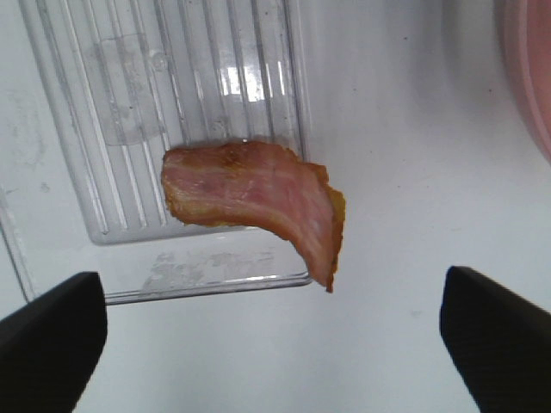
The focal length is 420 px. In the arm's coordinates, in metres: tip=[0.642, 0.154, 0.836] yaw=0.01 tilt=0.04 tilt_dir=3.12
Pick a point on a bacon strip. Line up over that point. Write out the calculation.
Bacon strip: pixel (258, 202)
Spot straight below the gripper: (277, 186)
Gap right in the image ≈ -0.009 m
Gap up in the image ≈ -0.011 m
Image right, in the arm's axes = (cos(yaw), sin(yaw)) = (cos(0.01), sin(0.01)) = (1.000, 0.010)
Image up, in the arm's axes = (-sin(yaw), cos(yaw)) = (-0.010, 1.000)
Move = gap right · image right + gap up · image up = -0.009 · (1.000, 0.010) + (-0.011) · (-0.010, 1.000) = (-0.009, -0.011) m
Goal = tip + move = (0.642, 0.154) + (-0.009, -0.011) = (0.633, 0.143) m
Length of the move = √((-0.009)² + (-0.011)²) = 0.014 m
Lined up before moving (within 0.02 m)? 0.014 < 0.02, so yes
